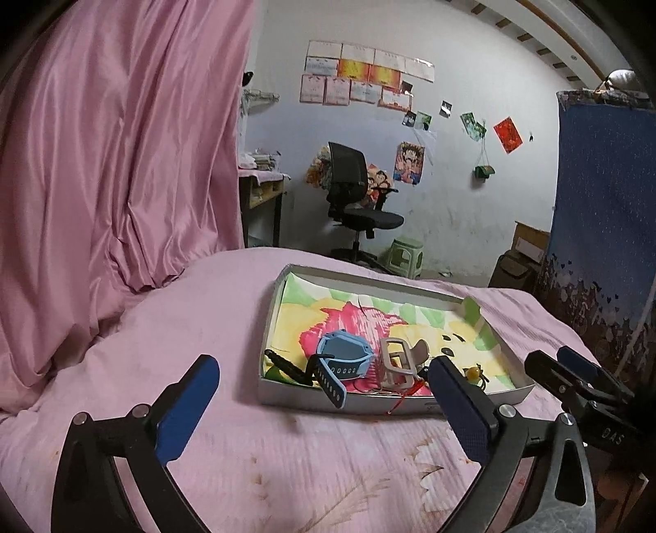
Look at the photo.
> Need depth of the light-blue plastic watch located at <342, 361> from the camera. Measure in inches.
The depth is 8.0 in.
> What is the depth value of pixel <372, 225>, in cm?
It's about 162.5 cm away.
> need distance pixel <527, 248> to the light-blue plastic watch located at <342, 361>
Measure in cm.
Around 165.9 cm.
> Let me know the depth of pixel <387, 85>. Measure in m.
Depth: 1.576 m.
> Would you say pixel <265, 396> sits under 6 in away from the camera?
No
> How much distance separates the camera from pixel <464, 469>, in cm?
The camera is 14.9 cm from pixel <464, 469>.
